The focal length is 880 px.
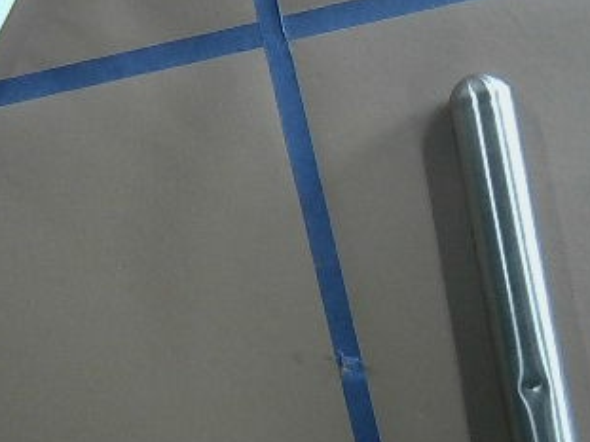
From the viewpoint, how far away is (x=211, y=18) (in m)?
0.345

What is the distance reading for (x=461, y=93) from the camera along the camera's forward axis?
1.086ft

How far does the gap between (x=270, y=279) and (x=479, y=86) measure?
0.109 metres

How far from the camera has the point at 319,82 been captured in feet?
1.131

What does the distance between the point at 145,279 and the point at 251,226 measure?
0.046 m

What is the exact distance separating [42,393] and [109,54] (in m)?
0.135

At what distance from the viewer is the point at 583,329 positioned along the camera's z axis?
13.61 inches

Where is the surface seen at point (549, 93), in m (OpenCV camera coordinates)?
(0.100, -0.050, 0.344)

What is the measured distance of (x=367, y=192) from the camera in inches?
13.59

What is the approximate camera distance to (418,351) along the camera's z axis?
34.6 cm

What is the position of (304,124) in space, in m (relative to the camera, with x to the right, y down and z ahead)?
(0.004, -0.038, 0.345)

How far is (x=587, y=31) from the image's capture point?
1.128 feet

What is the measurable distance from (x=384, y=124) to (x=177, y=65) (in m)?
0.084

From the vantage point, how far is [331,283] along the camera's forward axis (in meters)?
0.346

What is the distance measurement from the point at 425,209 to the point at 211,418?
0.386 feet

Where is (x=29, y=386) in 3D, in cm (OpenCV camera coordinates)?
(-10.4, 6.5, 34.7)

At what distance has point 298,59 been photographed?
34.5 centimetres

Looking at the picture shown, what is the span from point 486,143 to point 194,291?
12.6 cm
